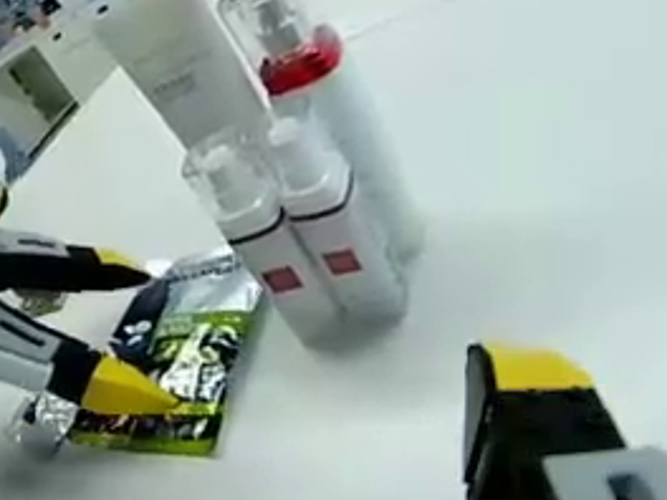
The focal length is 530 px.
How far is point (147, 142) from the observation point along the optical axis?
595mm

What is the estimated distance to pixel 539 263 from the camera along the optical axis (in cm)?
25.5

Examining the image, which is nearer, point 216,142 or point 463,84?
point 216,142

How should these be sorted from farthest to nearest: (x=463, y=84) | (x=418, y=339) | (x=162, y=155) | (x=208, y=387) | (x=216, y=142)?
(x=162, y=155) > (x=463, y=84) > (x=208, y=387) > (x=418, y=339) > (x=216, y=142)

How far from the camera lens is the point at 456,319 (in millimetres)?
258

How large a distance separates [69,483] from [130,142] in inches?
18.44

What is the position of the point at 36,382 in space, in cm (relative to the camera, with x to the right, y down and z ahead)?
(-13.7, 7.2, 22.7)

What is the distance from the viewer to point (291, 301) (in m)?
0.259

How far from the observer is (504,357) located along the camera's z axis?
105 mm

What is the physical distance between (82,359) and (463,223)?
215mm

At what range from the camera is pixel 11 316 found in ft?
0.775

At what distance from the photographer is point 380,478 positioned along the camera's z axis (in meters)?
0.215

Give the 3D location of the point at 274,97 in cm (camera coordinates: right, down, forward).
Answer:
(-2.6, -6.8, 23.1)

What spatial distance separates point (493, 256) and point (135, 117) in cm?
57.5

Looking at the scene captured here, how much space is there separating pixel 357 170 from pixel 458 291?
0.082m

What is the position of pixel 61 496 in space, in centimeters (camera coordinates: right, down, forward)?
(-14.1, 15.4, 26.0)

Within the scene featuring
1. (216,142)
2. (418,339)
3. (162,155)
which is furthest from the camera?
(162,155)

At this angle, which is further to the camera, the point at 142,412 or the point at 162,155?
the point at 162,155

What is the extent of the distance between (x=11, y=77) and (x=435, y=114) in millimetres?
3999

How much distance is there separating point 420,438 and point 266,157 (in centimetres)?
13.9

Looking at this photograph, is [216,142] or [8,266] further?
[8,266]

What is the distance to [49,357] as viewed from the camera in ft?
0.761

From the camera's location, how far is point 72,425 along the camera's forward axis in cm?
30.1
